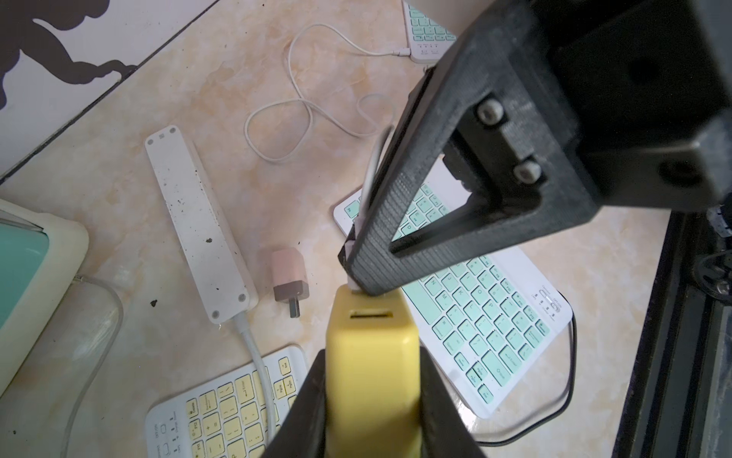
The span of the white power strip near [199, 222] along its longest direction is 22 cm.
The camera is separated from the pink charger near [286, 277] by 24 cm.
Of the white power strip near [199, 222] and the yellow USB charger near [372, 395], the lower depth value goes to the yellow USB charger.
